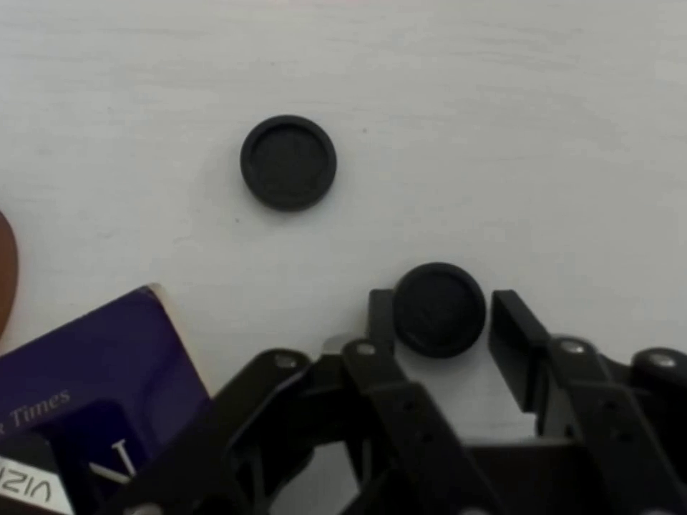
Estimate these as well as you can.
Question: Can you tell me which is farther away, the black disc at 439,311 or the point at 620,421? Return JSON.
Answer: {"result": "black disc at 439,311"}

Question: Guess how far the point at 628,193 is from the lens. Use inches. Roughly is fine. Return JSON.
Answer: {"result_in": 7}

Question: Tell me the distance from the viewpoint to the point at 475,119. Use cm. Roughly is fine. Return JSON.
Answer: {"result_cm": 18}

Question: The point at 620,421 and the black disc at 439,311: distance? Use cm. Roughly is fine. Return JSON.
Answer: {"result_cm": 8}

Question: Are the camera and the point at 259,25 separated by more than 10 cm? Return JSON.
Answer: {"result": true}

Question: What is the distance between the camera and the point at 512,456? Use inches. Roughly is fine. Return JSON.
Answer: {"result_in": 4}

